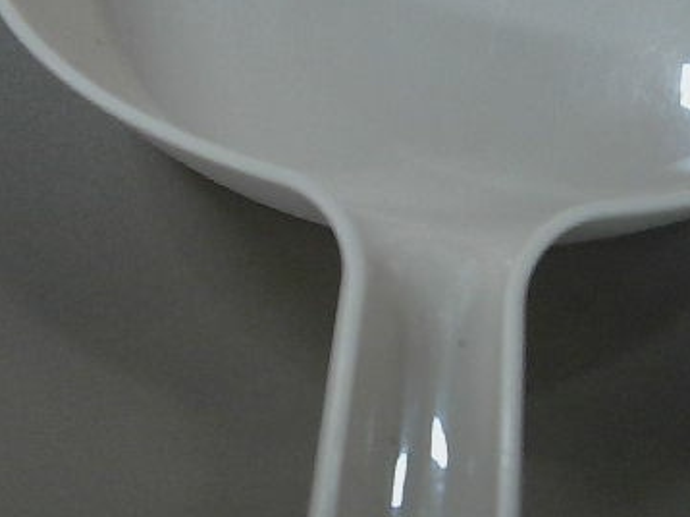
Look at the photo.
**Question:** the depth at point (669, 346)? No need to be exact.
**Answer:** Point (669, 346) sits 211 millimeters from the camera.

**Question:** Estimate how far point (116, 487) lies from point (602, 490) in the physical scene. No need to be exact.
**Answer:** Between point (602, 490) and point (116, 487), the distance is 111 millimeters.

**Question:** How far does point (149, 267) lie from the point of view of this shot? No need to be exact.
**Answer:** Point (149, 267) appears at a camera distance of 219 millimeters.

**Question:** Distance from point (669, 346) to point (317, 53)? No need to be exact.
**Answer:** As the crow flies, point (317, 53) to point (669, 346) is 112 millimeters.

**Question:** Looking at this photo, what's the depth of point (317, 53)? No need to be exact.
**Answer:** The image puts point (317, 53) at a depth of 229 millimeters.

